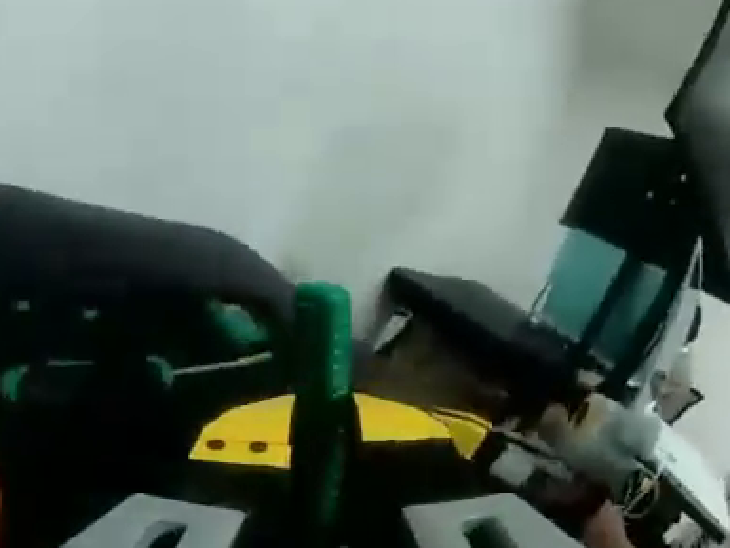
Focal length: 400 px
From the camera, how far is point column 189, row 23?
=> 39.3 cm
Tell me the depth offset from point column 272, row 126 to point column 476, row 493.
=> -53.5 cm
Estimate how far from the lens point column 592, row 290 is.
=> 86.5 cm
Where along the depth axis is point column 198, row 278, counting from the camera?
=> 40.7 cm
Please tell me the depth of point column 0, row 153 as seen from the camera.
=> 29.7 cm
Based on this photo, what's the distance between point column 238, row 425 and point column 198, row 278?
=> 34.8 cm
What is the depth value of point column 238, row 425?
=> 9.3 cm
